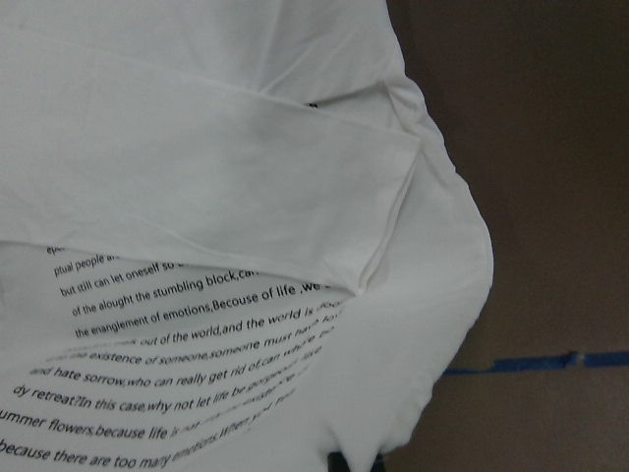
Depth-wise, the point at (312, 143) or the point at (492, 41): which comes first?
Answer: point at (492, 41)
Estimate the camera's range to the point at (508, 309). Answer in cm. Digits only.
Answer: 33.3
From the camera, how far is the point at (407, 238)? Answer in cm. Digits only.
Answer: 34.1
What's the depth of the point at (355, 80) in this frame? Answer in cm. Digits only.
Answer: 33.7
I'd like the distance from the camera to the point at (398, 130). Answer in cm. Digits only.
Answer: 33.3
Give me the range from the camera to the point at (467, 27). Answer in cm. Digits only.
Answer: 31.1
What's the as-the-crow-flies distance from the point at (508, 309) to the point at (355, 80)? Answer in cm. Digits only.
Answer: 20.3
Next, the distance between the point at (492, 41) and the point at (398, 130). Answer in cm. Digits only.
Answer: 8.4
